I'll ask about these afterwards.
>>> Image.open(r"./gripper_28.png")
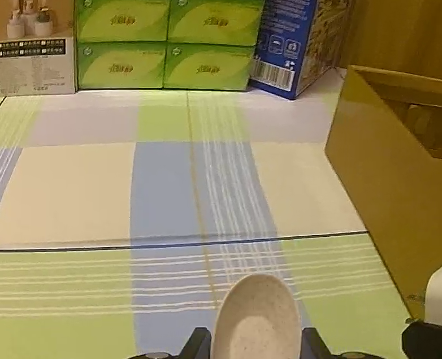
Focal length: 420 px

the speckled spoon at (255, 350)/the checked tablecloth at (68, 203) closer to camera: The speckled spoon
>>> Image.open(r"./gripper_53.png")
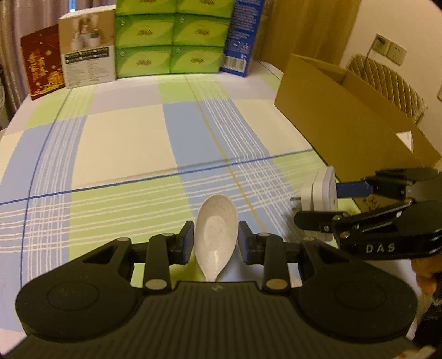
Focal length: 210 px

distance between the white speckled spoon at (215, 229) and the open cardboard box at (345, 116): 262 mm
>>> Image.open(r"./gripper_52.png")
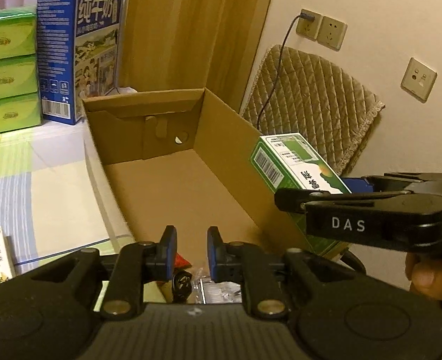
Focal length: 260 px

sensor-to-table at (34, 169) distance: 361 mm
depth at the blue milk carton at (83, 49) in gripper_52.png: 413 mm
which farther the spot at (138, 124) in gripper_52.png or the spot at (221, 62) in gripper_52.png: The spot at (221, 62) in gripper_52.png
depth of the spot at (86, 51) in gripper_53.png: 321 mm
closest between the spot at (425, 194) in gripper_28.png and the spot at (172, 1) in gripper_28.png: The spot at (425, 194) in gripper_28.png
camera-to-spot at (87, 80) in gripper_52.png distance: 471 mm
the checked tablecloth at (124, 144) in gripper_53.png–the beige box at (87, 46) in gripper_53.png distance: 276 mm
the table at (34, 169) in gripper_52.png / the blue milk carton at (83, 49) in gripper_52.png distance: 249 mm
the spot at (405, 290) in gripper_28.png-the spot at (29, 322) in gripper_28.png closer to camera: The spot at (29, 322) in gripper_28.png
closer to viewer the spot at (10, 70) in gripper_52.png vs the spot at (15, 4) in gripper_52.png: The spot at (10, 70) in gripper_52.png
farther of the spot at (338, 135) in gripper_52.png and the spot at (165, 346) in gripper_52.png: The spot at (338, 135) in gripper_52.png
